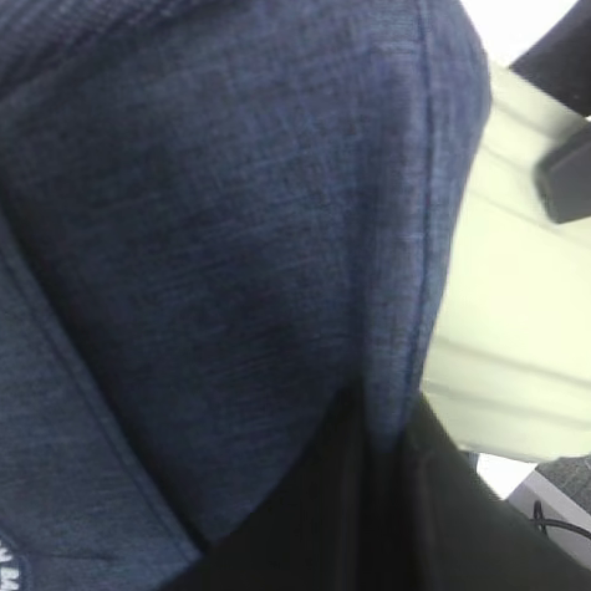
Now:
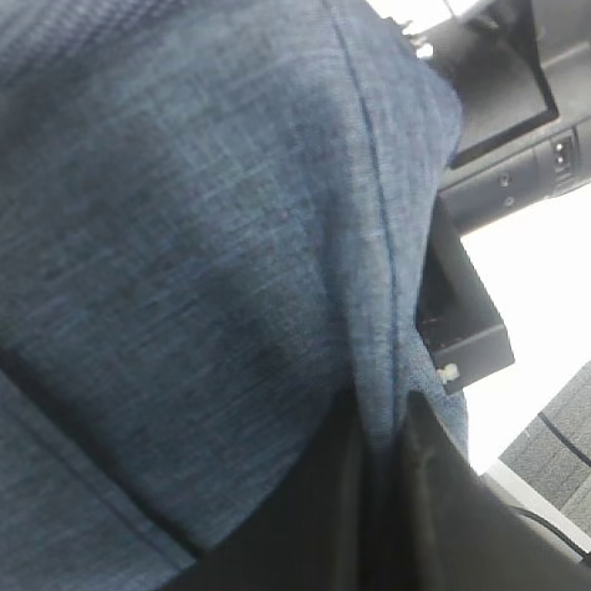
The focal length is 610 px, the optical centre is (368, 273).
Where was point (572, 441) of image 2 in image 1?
out of view
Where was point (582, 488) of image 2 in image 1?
out of view
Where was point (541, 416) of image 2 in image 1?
out of view
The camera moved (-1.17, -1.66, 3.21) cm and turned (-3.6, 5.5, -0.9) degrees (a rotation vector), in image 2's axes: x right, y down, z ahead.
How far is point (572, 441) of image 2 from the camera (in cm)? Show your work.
Same point in image 1: out of view, so can't triangulate
Estimated depth ≈ 132.8 cm
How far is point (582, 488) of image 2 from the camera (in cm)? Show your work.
Same point in image 1: out of view, so can't triangulate
Estimated depth ≈ 133.2 cm
